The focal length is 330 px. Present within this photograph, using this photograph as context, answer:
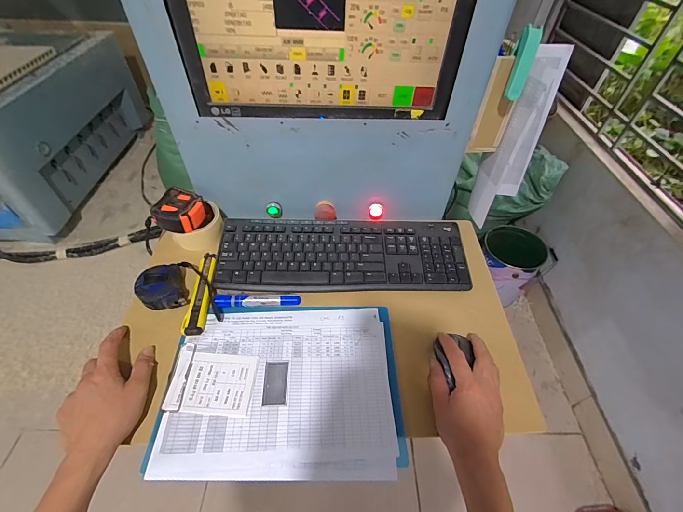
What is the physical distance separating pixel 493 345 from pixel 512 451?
1067 mm

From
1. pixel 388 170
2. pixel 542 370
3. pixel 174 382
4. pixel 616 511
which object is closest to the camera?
pixel 174 382

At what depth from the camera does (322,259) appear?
1.864 ft

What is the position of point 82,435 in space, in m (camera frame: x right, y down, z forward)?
(-0.295, 0.204, 0.373)

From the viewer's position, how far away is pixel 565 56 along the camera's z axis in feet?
1.705

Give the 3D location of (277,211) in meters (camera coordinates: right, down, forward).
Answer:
(-0.125, -0.086, 0.636)

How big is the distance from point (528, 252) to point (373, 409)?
1513mm

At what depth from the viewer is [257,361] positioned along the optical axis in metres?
0.471

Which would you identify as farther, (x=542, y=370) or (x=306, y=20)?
(x=542, y=370)

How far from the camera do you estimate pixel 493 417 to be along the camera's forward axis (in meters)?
0.397

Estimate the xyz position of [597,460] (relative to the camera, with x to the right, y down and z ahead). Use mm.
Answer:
(1064, 850, 1359)

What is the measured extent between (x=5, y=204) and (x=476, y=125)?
2436mm

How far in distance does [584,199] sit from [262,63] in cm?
155.3

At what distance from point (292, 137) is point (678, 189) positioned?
8.395ft

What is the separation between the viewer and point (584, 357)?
4.794 ft

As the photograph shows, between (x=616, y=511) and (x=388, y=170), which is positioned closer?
(x=388, y=170)

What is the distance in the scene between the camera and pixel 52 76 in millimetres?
1925

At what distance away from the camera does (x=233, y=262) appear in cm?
55.8

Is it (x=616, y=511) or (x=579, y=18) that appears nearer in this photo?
(x=616, y=511)

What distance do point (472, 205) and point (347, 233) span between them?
0.922 ft

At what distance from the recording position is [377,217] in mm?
645

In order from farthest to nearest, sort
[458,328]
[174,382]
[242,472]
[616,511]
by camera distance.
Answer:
1. [616,511]
2. [458,328]
3. [174,382]
4. [242,472]

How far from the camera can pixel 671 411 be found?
1.075m
